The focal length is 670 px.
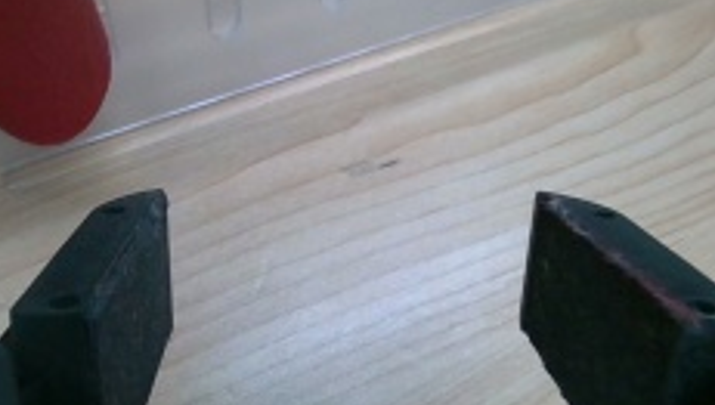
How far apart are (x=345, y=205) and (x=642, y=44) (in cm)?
15.5

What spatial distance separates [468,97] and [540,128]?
0.026 m

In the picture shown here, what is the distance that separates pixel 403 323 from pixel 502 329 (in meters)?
0.026

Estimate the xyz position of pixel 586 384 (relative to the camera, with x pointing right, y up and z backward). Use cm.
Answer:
(2.9, -2.4, -9.0)

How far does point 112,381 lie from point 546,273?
62mm

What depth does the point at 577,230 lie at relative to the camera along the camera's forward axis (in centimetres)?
9.2

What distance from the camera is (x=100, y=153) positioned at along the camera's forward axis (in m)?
0.195

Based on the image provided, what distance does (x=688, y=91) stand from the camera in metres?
0.262

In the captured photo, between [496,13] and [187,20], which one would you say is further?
[496,13]

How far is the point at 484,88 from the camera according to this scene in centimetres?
24.4

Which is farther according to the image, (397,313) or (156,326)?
(397,313)

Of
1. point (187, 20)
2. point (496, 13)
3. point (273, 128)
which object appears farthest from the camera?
point (496, 13)

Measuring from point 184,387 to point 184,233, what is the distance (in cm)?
4.6

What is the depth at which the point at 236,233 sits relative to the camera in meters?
0.185

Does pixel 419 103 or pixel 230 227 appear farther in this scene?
pixel 419 103

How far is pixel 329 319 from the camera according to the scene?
17.2cm

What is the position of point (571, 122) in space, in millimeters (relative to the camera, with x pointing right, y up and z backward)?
(73, 28, -240)

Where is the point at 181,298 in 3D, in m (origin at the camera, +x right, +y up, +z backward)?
(-0.046, -0.025, -0.169)

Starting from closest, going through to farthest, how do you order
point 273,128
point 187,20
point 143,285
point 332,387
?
point 143,285
point 332,387
point 187,20
point 273,128

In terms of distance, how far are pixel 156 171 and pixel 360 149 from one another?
0.064 metres

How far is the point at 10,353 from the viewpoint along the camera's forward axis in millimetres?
65

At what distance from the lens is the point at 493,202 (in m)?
0.209

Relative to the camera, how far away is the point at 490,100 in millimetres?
240
